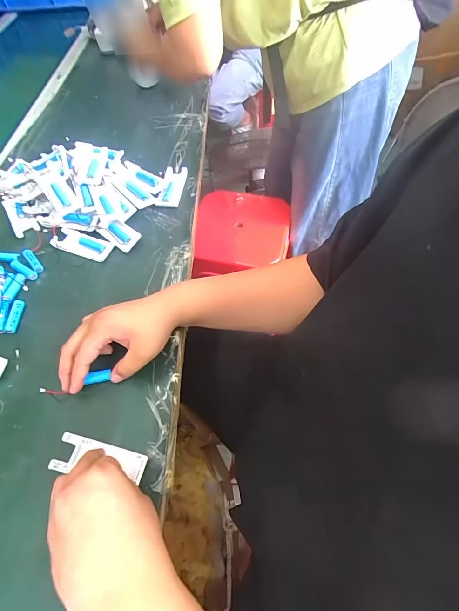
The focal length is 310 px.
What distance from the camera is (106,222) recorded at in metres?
0.51

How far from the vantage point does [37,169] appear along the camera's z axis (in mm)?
528

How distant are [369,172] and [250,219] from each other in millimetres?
340

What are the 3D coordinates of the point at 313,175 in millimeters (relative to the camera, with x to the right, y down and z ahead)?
(220, -342, 806)

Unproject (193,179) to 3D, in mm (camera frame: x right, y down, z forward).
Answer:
(-70, -244, 596)

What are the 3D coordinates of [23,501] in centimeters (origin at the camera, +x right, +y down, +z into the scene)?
(-22.4, 21.4, 33.5)

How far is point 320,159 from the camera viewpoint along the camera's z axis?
29.99 inches

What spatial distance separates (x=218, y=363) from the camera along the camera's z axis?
0.56 meters

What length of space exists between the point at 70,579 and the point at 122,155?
67.5 cm

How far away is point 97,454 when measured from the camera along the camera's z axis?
0.32 metres

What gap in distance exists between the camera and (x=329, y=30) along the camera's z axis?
1.812ft

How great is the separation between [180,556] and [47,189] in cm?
73.9

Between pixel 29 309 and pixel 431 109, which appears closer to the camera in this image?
pixel 29 309

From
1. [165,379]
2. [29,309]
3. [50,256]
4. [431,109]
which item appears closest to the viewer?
[165,379]

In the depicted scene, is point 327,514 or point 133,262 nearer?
point 327,514

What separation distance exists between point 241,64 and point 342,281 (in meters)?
1.33

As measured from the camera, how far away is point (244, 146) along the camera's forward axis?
1245mm

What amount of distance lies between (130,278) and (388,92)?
2.055 feet

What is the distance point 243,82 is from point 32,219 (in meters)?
1.15

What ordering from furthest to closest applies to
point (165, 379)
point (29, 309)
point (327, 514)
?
point (29, 309)
point (165, 379)
point (327, 514)

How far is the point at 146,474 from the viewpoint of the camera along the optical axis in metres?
0.34

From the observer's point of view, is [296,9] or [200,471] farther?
[200,471]

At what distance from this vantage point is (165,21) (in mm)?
497
